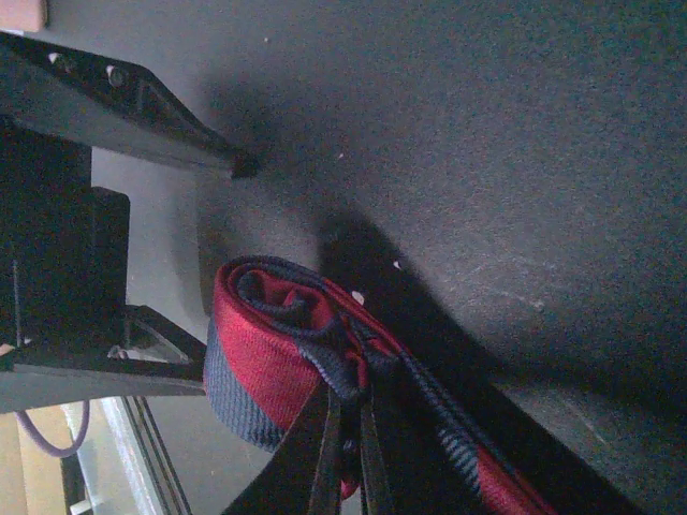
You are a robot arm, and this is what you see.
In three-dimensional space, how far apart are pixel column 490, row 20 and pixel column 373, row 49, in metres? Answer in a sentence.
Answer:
Pixel column 490, row 20 and pixel column 373, row 49 are 0.028 m apart.
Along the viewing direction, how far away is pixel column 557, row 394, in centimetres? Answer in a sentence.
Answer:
Looking through the camera, pixel column 557, row 394 is about 7.3 cm away.
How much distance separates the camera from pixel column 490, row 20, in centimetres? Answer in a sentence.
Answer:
From where the picture was taken, pixel column 490, row 20 is about 7.2 cm away.
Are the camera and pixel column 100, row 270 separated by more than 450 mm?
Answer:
no
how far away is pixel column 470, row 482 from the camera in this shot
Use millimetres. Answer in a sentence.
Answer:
Seen from the camera, pixel column 470, row 482 lies at a depth of 77 mm.
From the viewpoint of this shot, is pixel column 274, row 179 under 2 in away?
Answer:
no
